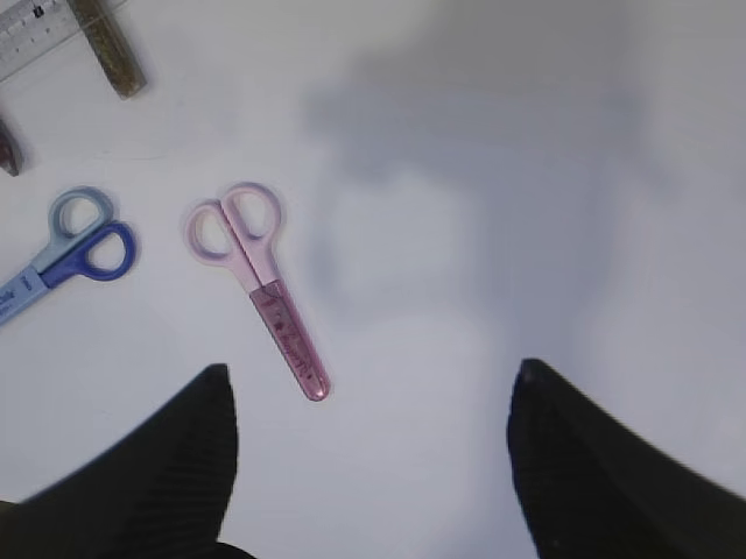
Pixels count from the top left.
<question>In a mirror-image copy of the picture, is the pink scissors at pixel 250,259 farther left than the ruler at pixel 35,26?
A: yes
B: no</question>
<answer>A</answer>
<question>If someone meant to list the ruler at pixel 35,26 and the pink scissors at pixel 250,259 from left to right but mistakenly went right to left, which would they name first, the ruler at pixel 35,26 or the pink scissors at pixel 250,259?
A: the ruler
B: the pink scissors</question>
<answer>B</answer>
<question>To keep the blue scissors at pixel 63,259 in the shot while discarding one half, left or right, which half goes?
A: right
B: left</question>
<answer>A</answer>
